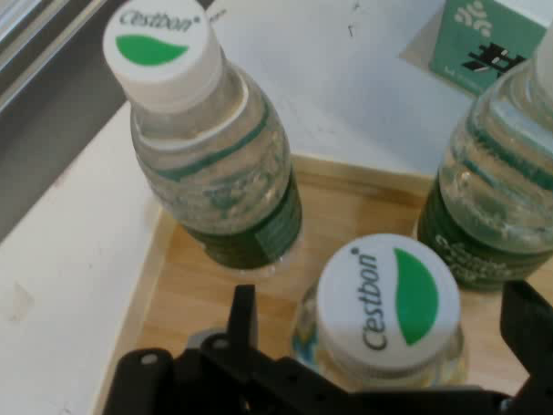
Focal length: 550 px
Input: In this picture, how far from the camera is pixel (361, 181) in cm?
Output: 33.9 centimetres
Input: Which is nearer to the camera, would you say: pixel (227, 280) or pixel (27, 131)?
Output: pixel (227, 280)
Input: Range to pixel (2, 347) in cm?
Output: 33.5 centimetres
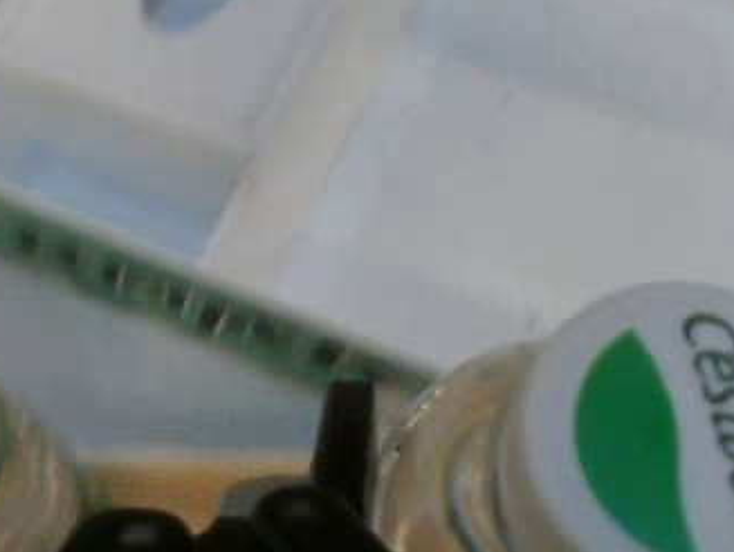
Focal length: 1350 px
Input: In this picture, how far from the camera is pixel (679, 420) in cm?
Output: 13.0 centimetres
Input: Range to pixel (465, 339) in cm?
Output: 47.0 centimetres
